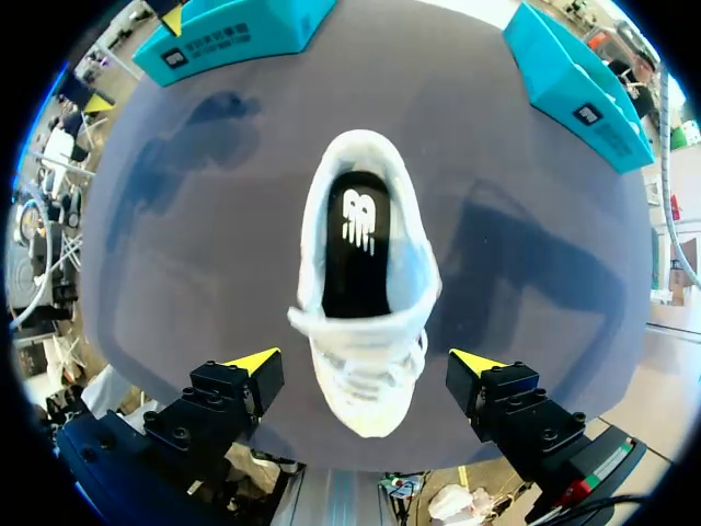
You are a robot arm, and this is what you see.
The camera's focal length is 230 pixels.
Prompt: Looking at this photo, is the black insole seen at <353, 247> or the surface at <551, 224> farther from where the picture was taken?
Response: the surface at <551, 224>

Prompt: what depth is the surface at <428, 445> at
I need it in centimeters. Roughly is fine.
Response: approx. 25 cm

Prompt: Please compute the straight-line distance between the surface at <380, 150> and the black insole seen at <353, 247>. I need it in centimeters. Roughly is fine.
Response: approx. 9 cm

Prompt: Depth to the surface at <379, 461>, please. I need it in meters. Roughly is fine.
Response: approx. 0.25 m

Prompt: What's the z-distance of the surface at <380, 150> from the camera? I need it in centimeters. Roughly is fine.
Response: approx. 14 cm

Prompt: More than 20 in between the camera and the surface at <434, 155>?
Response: no

